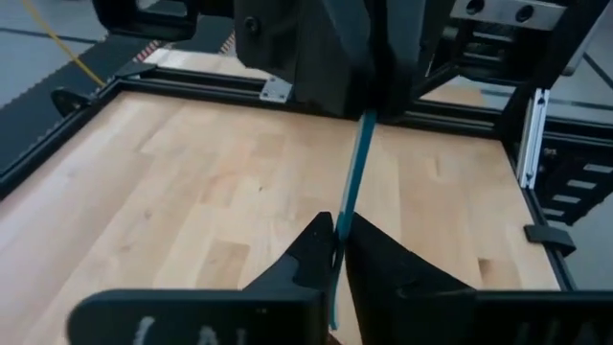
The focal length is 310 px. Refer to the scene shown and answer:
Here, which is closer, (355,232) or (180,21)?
(355,232)

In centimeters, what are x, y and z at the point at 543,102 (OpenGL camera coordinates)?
(35.1, 11.0, -46.0)

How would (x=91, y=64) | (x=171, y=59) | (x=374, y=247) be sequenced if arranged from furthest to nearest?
(x=91, y=64)
(x=171, y=59)
(x=374, y=247)

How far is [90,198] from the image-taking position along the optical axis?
0.422 metres

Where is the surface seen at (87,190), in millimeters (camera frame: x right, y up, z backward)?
(-311, -21, -432)

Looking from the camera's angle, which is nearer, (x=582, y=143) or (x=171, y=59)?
(x=582, y=143)

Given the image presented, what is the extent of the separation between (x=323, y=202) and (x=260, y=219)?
0.293 ft

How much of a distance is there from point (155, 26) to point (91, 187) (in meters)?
0.393

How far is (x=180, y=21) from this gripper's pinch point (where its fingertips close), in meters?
0.116

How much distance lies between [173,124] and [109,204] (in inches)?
7.11

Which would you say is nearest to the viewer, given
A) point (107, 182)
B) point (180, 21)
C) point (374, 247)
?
point (374, 247)

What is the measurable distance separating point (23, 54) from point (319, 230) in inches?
133.99

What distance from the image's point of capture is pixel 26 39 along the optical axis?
2601 millimetres

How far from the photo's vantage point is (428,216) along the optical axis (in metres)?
0.420

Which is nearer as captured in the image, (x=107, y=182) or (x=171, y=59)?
(x=107, y=182)

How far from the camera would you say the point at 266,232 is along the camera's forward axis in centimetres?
39.6

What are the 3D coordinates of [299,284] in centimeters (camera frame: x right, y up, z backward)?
(-0.2, -2.1, -6.0)

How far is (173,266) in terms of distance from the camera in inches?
14.14

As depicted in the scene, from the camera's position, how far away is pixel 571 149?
1.709ft

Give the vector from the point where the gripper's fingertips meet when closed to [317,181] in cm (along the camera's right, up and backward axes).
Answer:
(0.2, 1.0, -34.8)

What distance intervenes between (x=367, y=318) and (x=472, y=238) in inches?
14.91

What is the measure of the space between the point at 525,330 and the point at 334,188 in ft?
1.360

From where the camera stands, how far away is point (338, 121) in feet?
1.830

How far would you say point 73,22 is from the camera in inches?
112.76

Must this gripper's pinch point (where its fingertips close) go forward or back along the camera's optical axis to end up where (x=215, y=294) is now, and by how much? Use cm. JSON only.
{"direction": "back", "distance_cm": 7.2}

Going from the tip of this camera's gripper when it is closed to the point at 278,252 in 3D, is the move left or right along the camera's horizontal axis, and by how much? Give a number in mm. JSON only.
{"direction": "left", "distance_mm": 48}

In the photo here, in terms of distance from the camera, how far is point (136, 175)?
45.4cm
